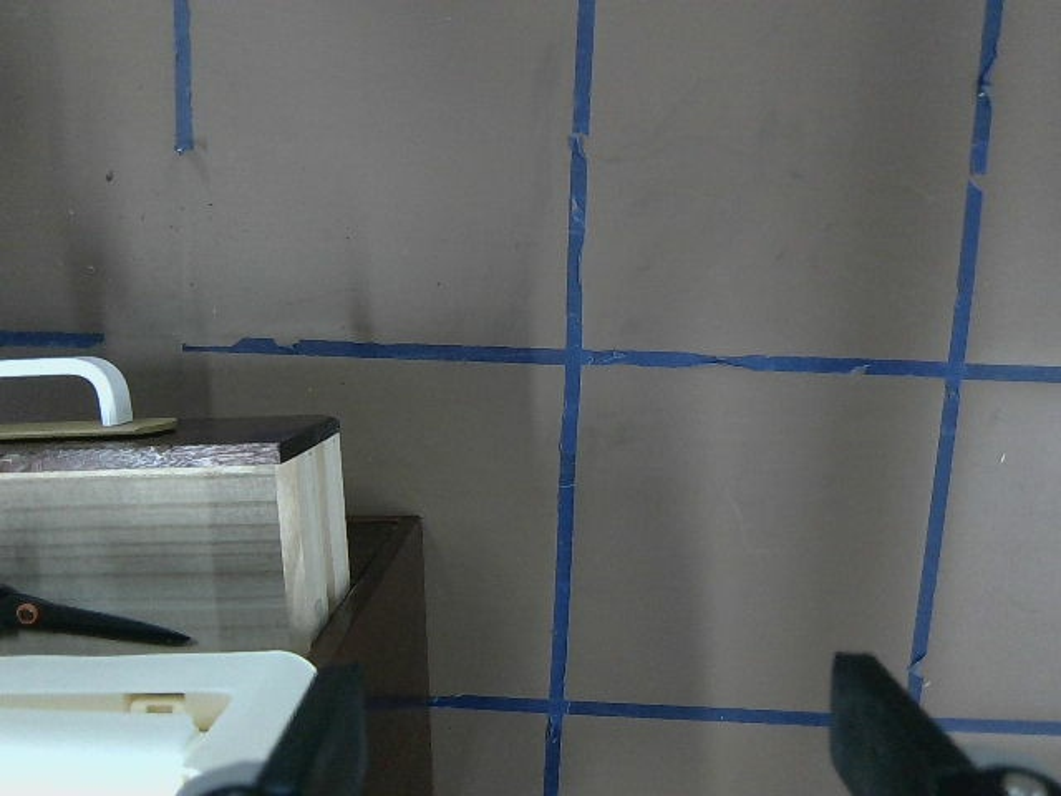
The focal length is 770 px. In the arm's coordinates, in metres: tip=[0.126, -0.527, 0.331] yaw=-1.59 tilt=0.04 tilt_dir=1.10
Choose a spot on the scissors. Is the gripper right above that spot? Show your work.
Scissors: at (24, 612)
Spot straight below the gripper: (572, 438)
Gap right in the image ≈ -0.248 m
Gap up in the image ≈ -0.051 m
Image right, in the arm's axes = (cos(yaw), sin(yaw)) = (cos(-1.59), sin(-1.59)) = (-0.019, -1.000)
Image up, in the arm's axes = (-sin(yaw), cos(yaw)) = (1.000, -0.019)
Move = gap right × image right + gap up × image up = -0.248 × (-0.019, -1.000) + (-0.051) × (1.000, -0.019) = (-0.046, 0.249) m
New position = tip + move = (0.126, -0.527) + (-0.046, 0.249) = (0.080, -0.278) m
Length of the move = √((-0.046)² + 0.249²) = 0.253 m
Lined up (within 0.02 m)? 0.253 ≥ 0.02, so no
